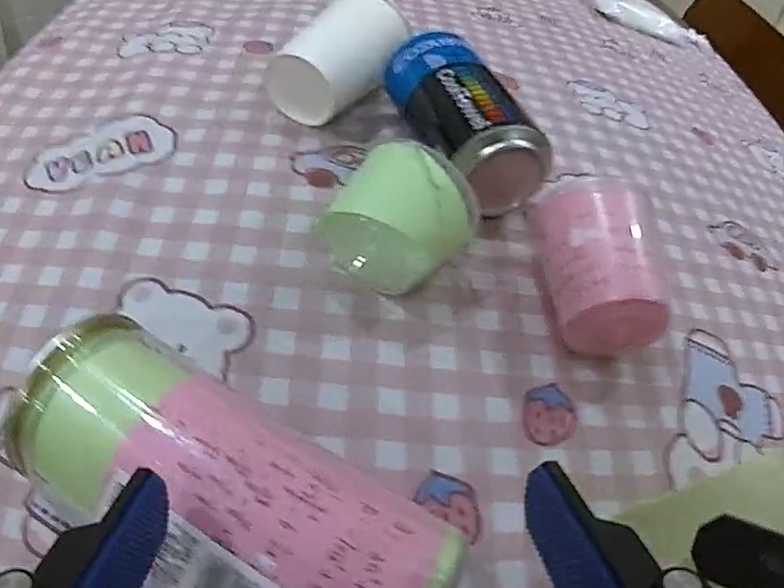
Treating the image as a 2D array with row 0 at the bottom, is the tall pink-and-green tumbler in a higher-numbered row than the pink cup at (601, 276)?
no
In a y-up frame laid over the photo, is the y component of the offset vector from the tall pink-and-green tumbler toward the small green cup at (396, 228) positive or negative?
positive
If this picture were rotated 90 degrees clockwise, which of the pink cup at (601, 276) or the white paper cup at (334, 54) would be further left?
the pink cup
Is it false that the pink cup at (601, 276) is closer to the camera than the tall pink-and-green tumbler?
yes
If the pink cup at (601, 276) rolls and bumps the tall pink-and-green tumbler, does the tall pink-and-green tumbler get pushed left or right as the camera sees it?
left
Is the tall pink-and-green tumbler neither left of the centre nor in the exact middle of the photo?
no
